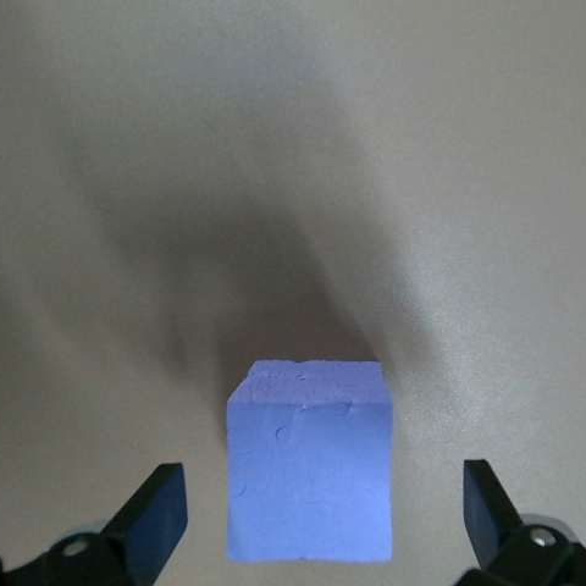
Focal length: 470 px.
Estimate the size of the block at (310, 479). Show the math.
Actual span ≈ 7.7 cm
Edge pixels: (310, 361), (310, 558)
Span in pixels = 558 − 361 = 197 px
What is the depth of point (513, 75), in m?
0.209
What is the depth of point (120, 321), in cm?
21.3
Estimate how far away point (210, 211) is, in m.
0.210
